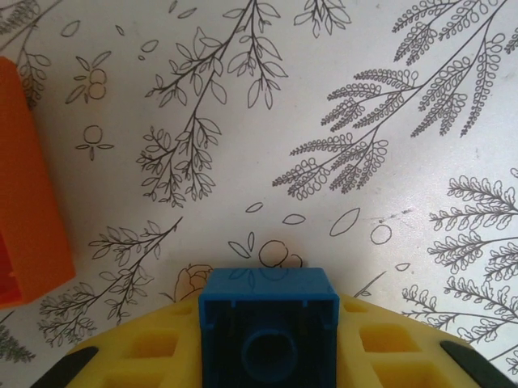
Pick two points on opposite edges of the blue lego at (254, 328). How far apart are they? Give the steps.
Actual span ≈ 3.1 cm
Edges: (201, 328), (336, 328)
Span in pixels = 336 - 201 = 135 px
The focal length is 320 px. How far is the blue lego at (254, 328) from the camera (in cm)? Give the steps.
Distance from the camera = focal length · actual span / span in pixels = 320 · 3.1 / 135 = 7.3 cm
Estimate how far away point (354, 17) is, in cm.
8.7
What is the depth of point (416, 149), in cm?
9.0
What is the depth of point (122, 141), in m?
0.093
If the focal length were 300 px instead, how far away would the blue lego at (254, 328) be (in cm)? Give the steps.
Distance from the camera = focal length · actual span / span in pixels = 300 · 3.1 / 135 = 6.9 cm
